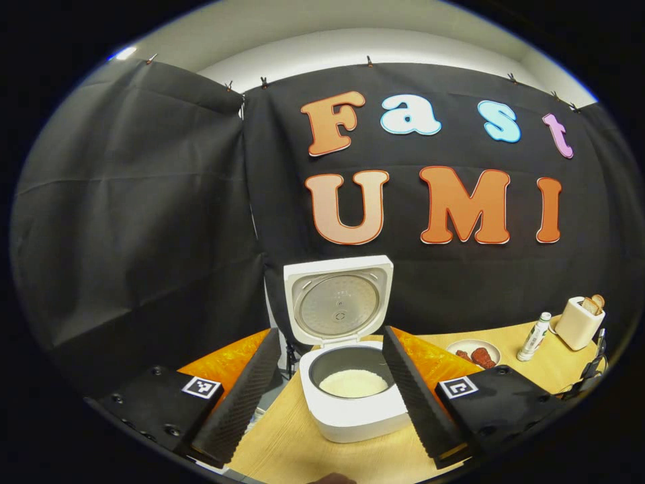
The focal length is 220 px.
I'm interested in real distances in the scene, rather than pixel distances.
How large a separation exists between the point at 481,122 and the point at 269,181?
0.932m

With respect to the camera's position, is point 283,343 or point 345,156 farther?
point 283,343

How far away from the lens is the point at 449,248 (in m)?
0.636

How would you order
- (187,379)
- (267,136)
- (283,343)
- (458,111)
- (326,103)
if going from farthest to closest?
1. (283,343)
2. (267,136)
3. (326,103)
4. (458,111)
5. (187,379)

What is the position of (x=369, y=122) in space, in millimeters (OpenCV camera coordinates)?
(173, -522, 688)

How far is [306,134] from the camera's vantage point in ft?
2.675

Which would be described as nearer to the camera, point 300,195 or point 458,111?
point 458,111

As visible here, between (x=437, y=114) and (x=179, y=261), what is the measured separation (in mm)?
1038

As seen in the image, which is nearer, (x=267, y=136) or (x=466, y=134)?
(x=466, y=134)

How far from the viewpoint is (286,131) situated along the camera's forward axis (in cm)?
85.3

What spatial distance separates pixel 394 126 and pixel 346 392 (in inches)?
37.43

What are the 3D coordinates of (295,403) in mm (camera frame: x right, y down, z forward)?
(-75, 477, 405)

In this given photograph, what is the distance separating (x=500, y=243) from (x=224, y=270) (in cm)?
103.3

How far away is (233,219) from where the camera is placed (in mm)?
848

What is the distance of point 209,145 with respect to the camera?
716 mm

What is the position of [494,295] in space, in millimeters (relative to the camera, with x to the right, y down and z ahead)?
(644, 227, 590)

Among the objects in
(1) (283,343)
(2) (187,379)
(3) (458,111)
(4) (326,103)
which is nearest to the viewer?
(2) (187,379)

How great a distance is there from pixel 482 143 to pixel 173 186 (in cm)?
104.4

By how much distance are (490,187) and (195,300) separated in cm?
108.4

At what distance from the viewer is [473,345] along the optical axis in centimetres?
50.1

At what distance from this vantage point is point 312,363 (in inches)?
16.61

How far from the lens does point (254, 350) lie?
0.109 metres

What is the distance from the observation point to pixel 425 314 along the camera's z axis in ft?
2.339
